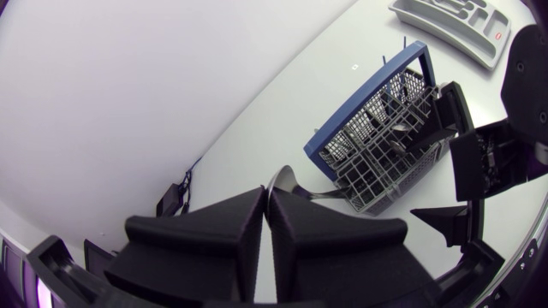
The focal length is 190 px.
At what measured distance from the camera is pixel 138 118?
64.8cm

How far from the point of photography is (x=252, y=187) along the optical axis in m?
0.56

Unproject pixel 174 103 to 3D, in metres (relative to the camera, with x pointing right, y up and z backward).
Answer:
(-0.348, 0.135, -0.671)

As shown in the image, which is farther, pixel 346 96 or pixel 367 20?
pixel 367 20

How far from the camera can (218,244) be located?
0.122ft

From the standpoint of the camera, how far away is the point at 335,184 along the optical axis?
265 mm

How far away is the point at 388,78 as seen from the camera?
0.17 m

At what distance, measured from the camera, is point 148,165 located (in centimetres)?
80.1

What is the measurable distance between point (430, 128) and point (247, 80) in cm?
65.1

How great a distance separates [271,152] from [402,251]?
53.0cm

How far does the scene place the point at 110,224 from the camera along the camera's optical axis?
98.8 centimetres

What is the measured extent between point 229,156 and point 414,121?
61.3 cm

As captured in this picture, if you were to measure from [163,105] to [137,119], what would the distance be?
0.13 m

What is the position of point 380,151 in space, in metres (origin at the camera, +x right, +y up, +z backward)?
(0.159, -0.016, -0.236)

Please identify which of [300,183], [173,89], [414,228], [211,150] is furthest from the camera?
[211,150]

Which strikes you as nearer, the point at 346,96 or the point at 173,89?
the point at 346,96

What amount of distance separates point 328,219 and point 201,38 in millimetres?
661

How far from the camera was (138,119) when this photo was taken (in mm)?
649

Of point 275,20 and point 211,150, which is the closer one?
point 275,20

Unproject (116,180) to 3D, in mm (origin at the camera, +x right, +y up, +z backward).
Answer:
(-789, -219, -789)

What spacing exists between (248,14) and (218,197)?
2.101 ft

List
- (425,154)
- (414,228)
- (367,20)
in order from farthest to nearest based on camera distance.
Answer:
1. (367,20)
2. (414,228)
3. (425,154)

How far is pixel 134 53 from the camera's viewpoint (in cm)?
49.7
